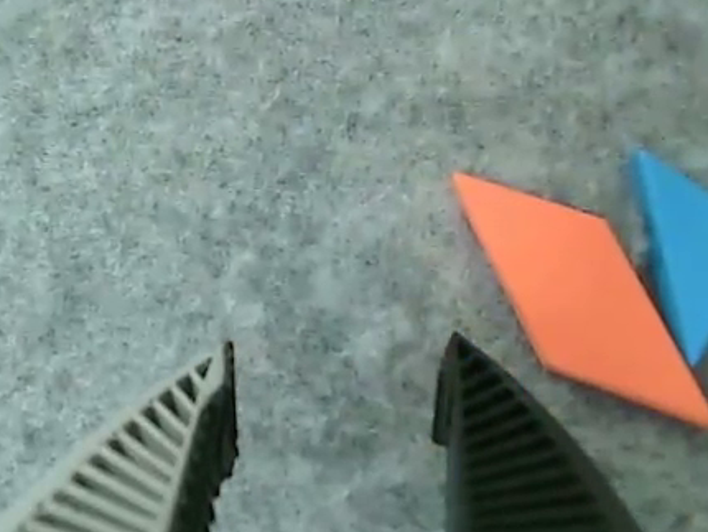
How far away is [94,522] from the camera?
86 millimetres

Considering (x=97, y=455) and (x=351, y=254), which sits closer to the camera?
(x=97, y=455)

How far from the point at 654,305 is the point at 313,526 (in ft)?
0.29

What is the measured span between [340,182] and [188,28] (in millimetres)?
59

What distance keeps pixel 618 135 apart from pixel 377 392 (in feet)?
0.28

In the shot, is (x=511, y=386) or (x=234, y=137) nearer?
(x=511, y=386)

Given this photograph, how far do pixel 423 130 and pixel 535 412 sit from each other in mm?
92

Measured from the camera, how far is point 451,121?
184 millimetres

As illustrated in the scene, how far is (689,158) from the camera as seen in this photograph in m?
0.18

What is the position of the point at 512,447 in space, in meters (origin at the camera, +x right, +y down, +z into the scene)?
(0.022, 0.025, 0.104)

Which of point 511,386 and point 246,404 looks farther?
point 246,404

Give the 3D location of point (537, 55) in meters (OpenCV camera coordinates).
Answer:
(0.045, -0.052, 0.187)

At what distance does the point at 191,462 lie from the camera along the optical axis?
0.323 feet

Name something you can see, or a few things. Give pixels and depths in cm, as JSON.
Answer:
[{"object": "blue triangle", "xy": [698, 247], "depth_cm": 16.4}, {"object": "orange parallelogram", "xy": [583, 297], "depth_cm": 16.4}]

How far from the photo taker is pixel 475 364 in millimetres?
124

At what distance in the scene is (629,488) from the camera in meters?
0.16

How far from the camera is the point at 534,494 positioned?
9.5 cm

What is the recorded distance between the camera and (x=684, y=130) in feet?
0.59
